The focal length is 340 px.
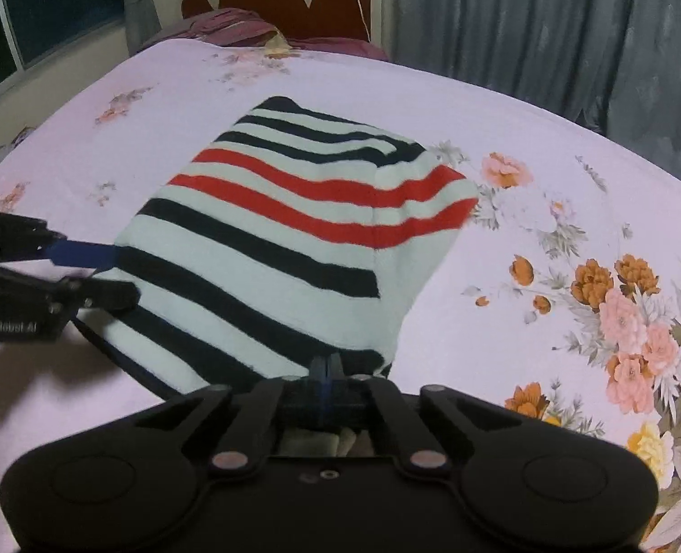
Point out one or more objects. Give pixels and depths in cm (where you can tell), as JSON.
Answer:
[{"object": "window", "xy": [53, 19]}, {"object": "garment", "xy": [292, 230], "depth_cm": 20.4}]

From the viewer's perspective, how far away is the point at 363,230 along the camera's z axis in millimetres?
201

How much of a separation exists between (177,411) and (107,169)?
1.279 ft

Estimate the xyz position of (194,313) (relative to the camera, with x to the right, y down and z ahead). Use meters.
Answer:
(-0.079, 0.020, 0.169)

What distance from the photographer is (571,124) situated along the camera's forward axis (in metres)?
0.368

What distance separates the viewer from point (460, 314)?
0.208 m

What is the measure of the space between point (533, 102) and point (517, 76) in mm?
129

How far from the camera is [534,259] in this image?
234mm

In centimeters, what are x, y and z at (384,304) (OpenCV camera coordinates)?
(2.2, 1.4, 16.6)

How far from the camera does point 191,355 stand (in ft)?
0.522

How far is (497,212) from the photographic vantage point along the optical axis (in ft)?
0.866

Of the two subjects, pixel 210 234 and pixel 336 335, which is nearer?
pixel 336 335

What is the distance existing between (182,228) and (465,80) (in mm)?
1480

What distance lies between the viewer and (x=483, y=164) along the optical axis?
0.302 meters

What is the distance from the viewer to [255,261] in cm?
18.7

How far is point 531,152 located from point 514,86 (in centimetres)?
118.5

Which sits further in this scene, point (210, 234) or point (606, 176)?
point (606, 176)

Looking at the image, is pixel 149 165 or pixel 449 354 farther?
pixel 149 165
